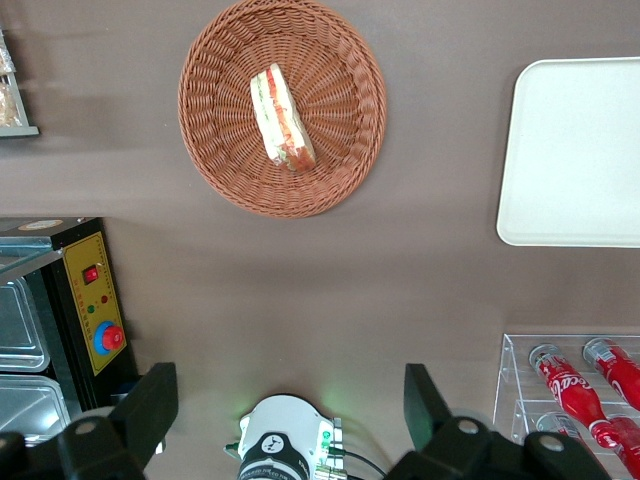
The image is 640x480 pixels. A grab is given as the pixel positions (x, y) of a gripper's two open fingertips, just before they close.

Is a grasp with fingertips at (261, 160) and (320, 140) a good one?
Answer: Yes

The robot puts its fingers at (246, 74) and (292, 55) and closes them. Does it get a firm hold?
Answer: No

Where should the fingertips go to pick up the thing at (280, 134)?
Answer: [[260, 148], [310, 129]]

